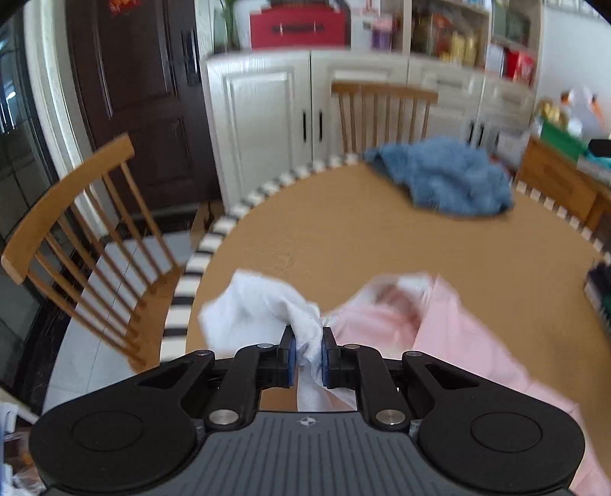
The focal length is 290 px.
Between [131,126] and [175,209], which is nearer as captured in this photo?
[131,126]

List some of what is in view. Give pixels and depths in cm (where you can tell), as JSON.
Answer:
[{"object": "counter", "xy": [343, 229], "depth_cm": 45.2}, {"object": "pink-and-white garment", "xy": [439, 335]}]

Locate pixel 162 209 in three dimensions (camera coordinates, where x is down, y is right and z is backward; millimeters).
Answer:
(-391, -1033, -1810)

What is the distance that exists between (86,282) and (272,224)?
0.460 metres

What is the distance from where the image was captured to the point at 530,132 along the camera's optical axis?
983 mm

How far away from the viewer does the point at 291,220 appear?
18.48 inches

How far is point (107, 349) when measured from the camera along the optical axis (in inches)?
40.55

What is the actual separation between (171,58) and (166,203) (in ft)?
3.225

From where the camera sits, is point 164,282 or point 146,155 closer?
point 164,282

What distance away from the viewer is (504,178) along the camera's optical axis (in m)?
0.479

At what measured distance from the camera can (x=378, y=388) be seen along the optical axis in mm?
73

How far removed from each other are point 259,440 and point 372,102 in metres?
1.237

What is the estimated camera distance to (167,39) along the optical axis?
3.558 feet

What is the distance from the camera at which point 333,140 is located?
1.199m

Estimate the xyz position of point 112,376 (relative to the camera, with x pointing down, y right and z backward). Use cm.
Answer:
(47.0, -83.1, -94.0)

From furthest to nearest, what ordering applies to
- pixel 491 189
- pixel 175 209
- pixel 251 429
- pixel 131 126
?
1. pixel 175 209
2. pixel 131 126
3. pixel 491 189
4. pixel 251 429

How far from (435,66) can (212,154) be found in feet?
4.407

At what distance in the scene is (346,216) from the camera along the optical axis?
1.560 ft
